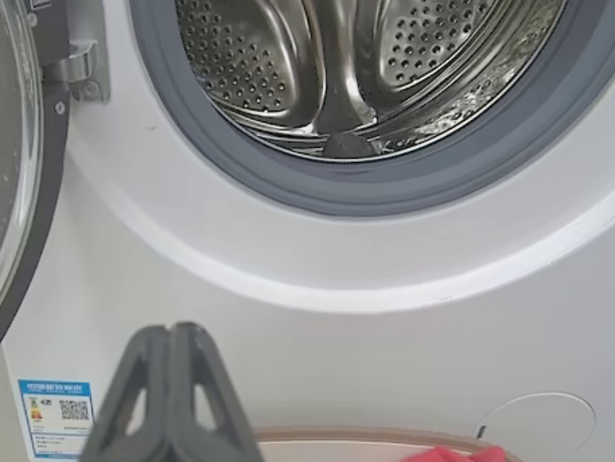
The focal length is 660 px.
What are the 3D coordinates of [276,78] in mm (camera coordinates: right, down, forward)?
(-42, -189, 853)

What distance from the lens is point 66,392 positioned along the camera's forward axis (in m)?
0.589

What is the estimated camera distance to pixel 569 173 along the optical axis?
54.2 centimetres

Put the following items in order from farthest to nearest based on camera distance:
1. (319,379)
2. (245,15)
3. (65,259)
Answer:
(245,15) > (319,379) > (65,259)

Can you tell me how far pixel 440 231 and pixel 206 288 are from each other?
19.5cm

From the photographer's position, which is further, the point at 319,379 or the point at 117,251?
the point at 319,379

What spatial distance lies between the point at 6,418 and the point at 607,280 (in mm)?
640

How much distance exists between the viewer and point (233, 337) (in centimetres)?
56.6

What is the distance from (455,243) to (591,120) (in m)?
0.130

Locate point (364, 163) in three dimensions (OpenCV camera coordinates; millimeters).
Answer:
(42, -52, 547)

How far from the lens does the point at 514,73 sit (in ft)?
1.779

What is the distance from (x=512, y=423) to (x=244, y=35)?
53.2 centimetres

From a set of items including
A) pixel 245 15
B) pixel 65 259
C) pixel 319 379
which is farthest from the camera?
pixel 245 15

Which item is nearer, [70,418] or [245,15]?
[70,418]

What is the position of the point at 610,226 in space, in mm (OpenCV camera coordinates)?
(227, -1, 543)

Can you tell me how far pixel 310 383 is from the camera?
1.973 feet

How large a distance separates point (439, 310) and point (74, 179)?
0.315 m

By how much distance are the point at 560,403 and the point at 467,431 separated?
0.286 ft

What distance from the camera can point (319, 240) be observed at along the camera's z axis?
0.548 meters

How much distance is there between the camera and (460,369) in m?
0.609

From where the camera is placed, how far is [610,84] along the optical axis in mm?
513

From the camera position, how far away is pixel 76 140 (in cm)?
48.3
